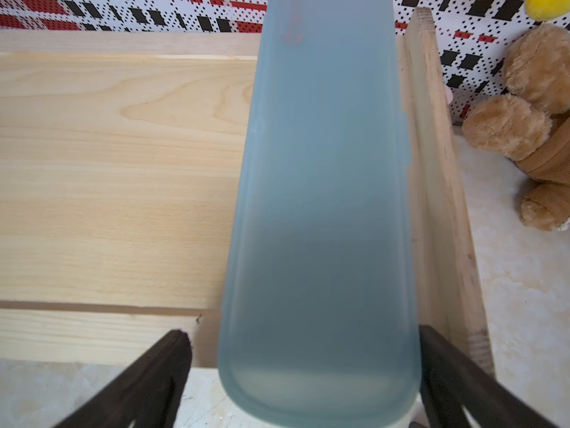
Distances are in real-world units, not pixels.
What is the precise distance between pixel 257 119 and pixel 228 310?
0.083 m

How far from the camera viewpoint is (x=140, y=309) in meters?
0.118

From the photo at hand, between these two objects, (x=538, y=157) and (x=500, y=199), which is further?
(x=500, y=199)

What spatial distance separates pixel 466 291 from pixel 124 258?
0.159 meters

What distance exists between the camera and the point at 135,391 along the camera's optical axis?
2.90 inches

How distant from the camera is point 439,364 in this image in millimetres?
77

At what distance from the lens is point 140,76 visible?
0.545ft

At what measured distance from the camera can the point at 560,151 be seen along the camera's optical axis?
28.3 centimetres

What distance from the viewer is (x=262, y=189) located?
107 mm

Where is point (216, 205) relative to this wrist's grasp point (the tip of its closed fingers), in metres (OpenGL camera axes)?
(-0.043, 0.054, -0.039)

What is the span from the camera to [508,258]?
1.036 feet

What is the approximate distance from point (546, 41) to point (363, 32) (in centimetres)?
28.4

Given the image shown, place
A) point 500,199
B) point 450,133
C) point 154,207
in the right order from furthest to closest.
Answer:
point 500,199, point 154,207, point 450,133

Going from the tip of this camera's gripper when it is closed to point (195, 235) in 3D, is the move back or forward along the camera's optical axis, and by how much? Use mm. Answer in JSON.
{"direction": "forward", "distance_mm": 35}

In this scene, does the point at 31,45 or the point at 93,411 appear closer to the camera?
the point at 93,411

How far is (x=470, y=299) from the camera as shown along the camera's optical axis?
0.294 ft

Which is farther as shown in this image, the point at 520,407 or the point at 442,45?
the point at 442,45

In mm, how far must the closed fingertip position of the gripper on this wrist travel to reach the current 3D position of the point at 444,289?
66

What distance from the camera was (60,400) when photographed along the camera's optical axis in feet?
0.990

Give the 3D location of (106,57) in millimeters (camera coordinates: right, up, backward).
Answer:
(-124, 101, -171)

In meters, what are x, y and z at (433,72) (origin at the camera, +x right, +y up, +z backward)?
(0.080, 0.070, -0.124)

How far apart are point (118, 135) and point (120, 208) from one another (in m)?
0.047

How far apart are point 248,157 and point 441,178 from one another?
0.295 feet

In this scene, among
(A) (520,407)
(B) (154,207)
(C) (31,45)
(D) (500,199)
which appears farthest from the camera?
(D) (500,199)

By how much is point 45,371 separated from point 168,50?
0.385 m

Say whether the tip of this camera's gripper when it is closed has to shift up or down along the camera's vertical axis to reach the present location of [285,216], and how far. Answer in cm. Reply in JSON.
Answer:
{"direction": "up", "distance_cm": 4.9}

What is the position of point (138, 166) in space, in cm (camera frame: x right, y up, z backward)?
(-8.6, 2.6, -14.6)
